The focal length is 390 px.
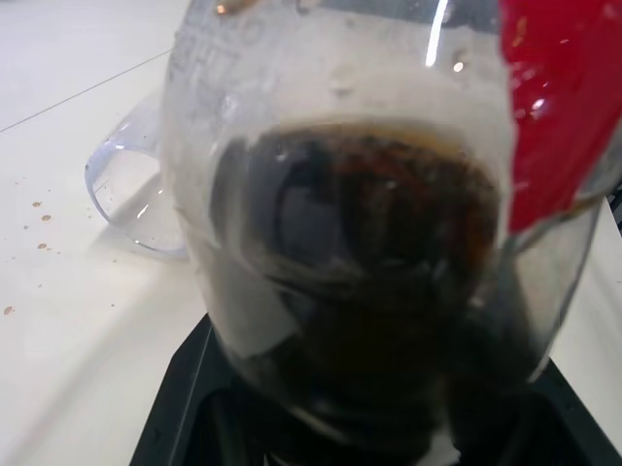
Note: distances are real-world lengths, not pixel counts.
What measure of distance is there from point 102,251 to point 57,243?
23mm

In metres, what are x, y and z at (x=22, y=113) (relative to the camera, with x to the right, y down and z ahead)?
(-0.201, -0.087, 0.266)

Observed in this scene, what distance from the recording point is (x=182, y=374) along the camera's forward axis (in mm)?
67

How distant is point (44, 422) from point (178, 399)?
3.81 inches

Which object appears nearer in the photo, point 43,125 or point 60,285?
point 60,285

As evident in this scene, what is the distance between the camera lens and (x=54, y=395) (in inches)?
5.16

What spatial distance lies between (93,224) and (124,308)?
5.8cm

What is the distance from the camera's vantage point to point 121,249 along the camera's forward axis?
0.593ft

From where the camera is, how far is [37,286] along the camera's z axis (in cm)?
16.3

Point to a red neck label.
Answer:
[555,106]

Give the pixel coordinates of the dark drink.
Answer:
[379,291]

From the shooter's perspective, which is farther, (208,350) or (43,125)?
(43,125)

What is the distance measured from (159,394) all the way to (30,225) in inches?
6.75

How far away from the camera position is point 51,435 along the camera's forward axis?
122 millimetres

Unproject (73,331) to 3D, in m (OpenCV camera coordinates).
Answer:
(-0.092, 0.037, 0.149)

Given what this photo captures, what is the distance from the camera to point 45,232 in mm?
186

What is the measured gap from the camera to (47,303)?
158mm

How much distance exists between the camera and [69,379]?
0.135m
